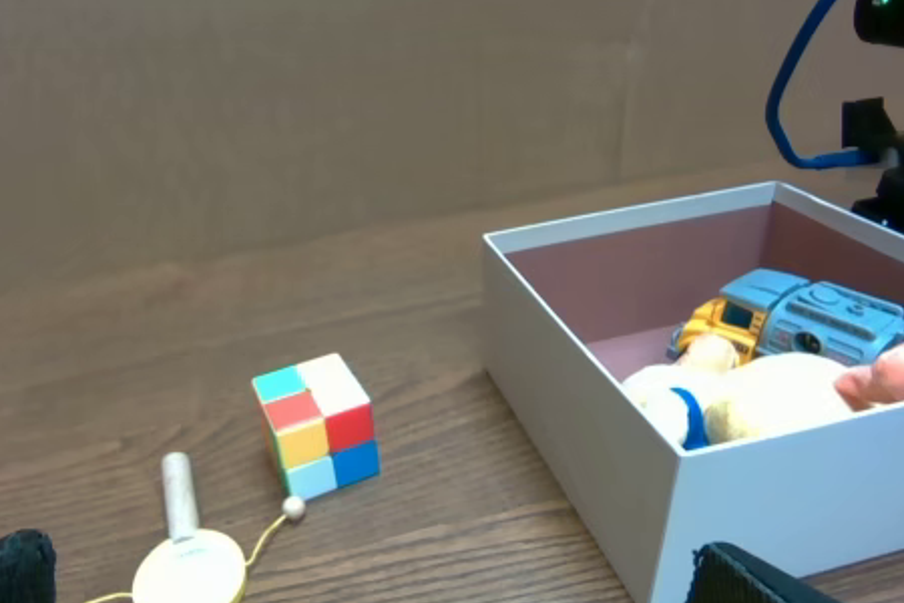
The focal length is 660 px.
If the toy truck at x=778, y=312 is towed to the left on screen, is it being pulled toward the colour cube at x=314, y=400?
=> yes
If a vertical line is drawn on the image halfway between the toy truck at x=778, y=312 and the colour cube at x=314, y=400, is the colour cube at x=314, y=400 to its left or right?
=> left
